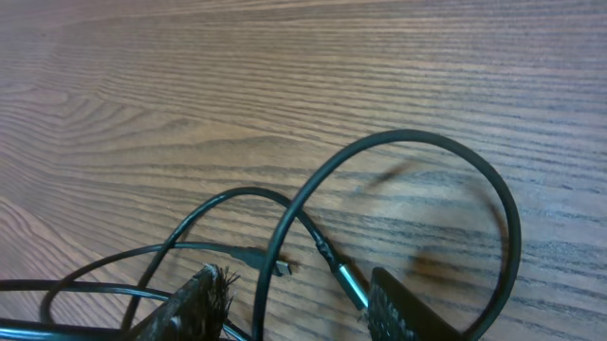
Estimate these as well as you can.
Operator: Could you estimate how far the surface at (73, 23) is from the camera? (in cm) Number only.
Robot: 35.8
Operator: distance from camera to the surface at (29, 97)? (in cm) Number only.
Robot: 35.8
Operator: What is the distance between the surface at (29, 97) and the surface at (73, 23), measured point to point? (in cm) Number only.
Robot: 10.1
Operator: How far off is the surface at (511, 226) from whoever took this picture? (in cm) Number only.
Robot: 12.5
